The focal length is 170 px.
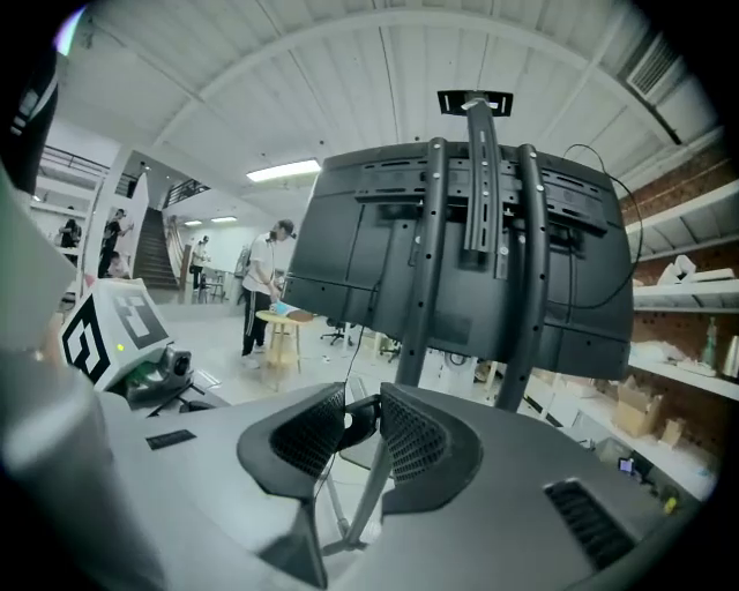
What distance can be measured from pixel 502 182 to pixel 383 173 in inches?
11.93

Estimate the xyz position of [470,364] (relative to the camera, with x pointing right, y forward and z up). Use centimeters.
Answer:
(124.2, 186.8, -83.7)

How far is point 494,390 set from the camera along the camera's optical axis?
209.5 centimetres

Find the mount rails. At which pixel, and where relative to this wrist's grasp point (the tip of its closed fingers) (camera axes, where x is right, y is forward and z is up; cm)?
(478, 195), offset (25.8, 22.2, 27.6)

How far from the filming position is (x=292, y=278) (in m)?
0.61

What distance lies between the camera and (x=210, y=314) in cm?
330.8

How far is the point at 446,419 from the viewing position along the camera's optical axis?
0.06 meters

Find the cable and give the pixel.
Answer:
(360, 421)

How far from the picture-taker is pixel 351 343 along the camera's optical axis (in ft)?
11.58

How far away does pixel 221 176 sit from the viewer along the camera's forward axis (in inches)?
93.31

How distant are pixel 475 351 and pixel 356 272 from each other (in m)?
0.37

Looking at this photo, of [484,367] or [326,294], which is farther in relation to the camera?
[484,367]

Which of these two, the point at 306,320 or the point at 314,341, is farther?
the point at 314,341

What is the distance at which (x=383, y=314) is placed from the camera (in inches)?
17.29

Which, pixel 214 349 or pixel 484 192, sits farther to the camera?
pixel 214 349

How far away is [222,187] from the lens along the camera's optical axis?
2.81 meters

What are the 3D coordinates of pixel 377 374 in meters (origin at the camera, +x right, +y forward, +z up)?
(0.138, 2.365, -1.129)

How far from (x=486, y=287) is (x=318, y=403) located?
0.40 meters

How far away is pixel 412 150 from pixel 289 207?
4251 millimetres
